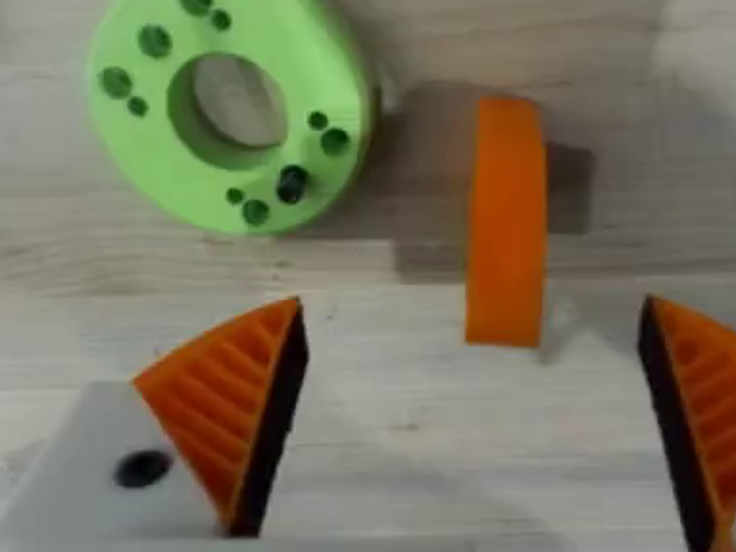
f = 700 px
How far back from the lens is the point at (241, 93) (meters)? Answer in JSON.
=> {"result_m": 0.245}
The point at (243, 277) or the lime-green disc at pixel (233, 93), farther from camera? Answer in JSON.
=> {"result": "point at (243, 277)"}
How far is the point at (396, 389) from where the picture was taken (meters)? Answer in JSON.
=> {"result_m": 0.303}
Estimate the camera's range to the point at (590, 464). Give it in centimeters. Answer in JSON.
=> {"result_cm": 31.1}
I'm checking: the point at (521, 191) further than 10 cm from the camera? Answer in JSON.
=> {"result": true}
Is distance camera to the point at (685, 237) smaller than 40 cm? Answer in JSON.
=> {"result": true}
